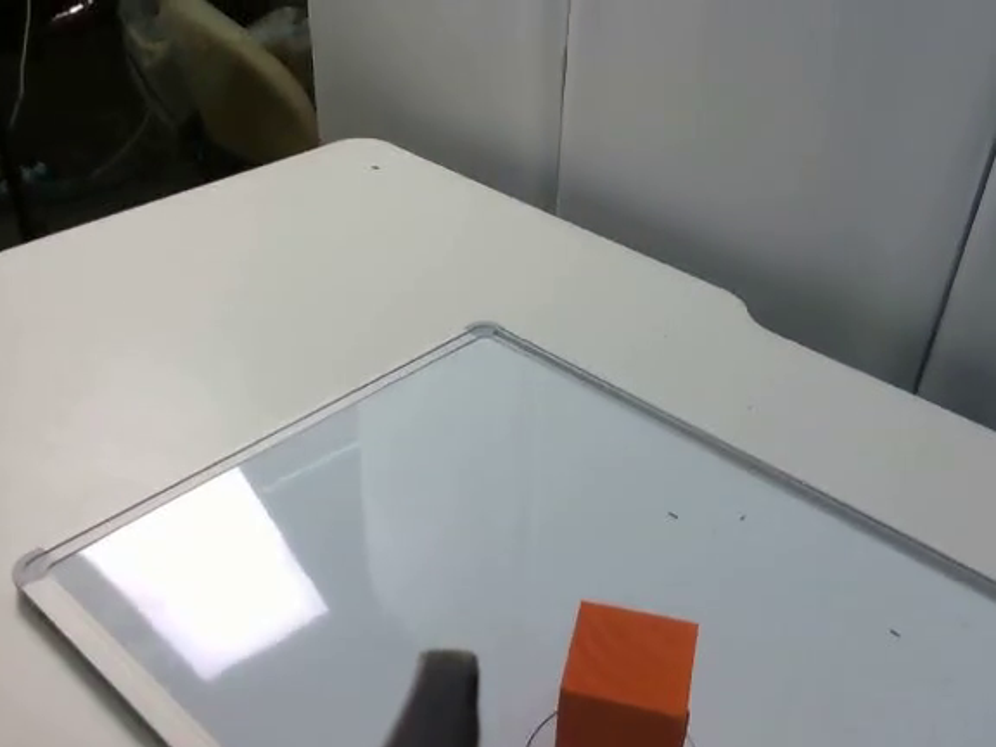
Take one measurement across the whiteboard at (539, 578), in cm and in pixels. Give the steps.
Real span ≈ 54.6 cm
Edges: (18, 578), (977, 578)
Apparent span = 977 - 18 = 959 px
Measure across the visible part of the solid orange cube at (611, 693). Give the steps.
Real span ≈ 4.7 cm
Edges: (563, 684), (687, 709)
Apparent span = √((687 - 563)² + (709 - 684)²) = 126 px
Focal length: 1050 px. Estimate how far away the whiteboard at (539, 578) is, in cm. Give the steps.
Distance = focal length · real span / apparent span = 1050 · 54.6 / 959 = 59.8 cm
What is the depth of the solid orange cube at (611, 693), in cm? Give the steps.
Distance = focal length · real span / apparent span = 1050 · 4.7 / 126 = 39.2 cm
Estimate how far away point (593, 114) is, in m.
0.964
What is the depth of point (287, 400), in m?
0.742
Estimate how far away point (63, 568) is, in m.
0.601
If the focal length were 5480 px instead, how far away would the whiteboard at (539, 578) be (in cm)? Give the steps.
Distance = focal length · real span / apparent span = 5480 · 54.6 / 959 = 312.0 cm
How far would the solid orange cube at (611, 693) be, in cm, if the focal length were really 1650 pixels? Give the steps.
Distance = focal length · real span / apparent span = 1650 · 4.7 / 126 = 61.5 cm
